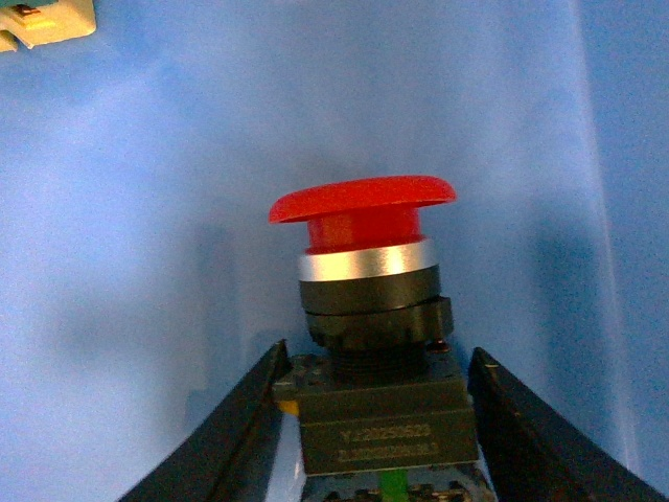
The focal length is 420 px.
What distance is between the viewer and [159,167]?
11.8cm

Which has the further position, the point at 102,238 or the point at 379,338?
the point at 102,238

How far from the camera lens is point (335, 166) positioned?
0.116m

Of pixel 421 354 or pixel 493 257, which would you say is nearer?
pixel 421 354

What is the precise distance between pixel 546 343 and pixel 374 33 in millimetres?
97

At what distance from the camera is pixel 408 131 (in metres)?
0.115

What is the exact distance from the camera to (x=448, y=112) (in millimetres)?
115

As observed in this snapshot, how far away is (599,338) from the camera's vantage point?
11.0cm

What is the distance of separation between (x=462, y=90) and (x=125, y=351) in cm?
11.9

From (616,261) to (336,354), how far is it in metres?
0.082

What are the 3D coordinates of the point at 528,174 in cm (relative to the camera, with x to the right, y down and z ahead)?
(5.3, -2.3, 11.3)

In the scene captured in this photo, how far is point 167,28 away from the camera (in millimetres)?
120

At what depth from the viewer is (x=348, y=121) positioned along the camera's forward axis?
0.116 meters

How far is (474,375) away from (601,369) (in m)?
0.041

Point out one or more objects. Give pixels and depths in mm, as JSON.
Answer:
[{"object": "button", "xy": [362, 199], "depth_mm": 75}]

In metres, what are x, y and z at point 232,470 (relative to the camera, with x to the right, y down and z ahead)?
(-0.016, 0.033, 0.064)

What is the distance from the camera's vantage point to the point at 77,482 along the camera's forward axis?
116 millimetres
